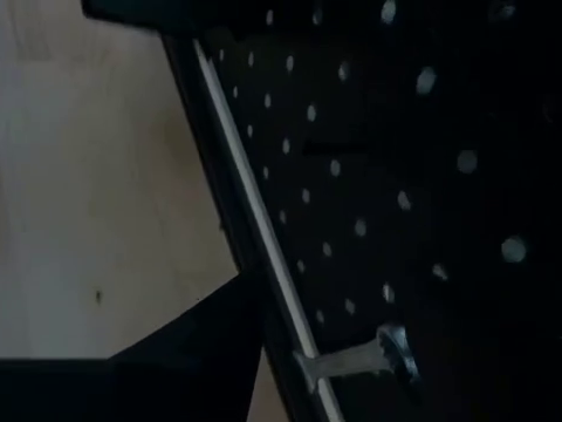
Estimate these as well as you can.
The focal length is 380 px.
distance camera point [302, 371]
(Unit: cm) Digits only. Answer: 24.5
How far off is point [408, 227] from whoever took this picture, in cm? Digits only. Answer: 15.5
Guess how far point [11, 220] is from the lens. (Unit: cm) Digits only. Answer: 23.9
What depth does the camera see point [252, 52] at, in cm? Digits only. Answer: 23.9
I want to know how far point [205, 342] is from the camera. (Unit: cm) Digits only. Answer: 6.4
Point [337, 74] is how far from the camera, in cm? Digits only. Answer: 17.5
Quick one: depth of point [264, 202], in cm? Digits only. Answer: 26.1
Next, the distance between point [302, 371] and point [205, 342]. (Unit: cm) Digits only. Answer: 20.1
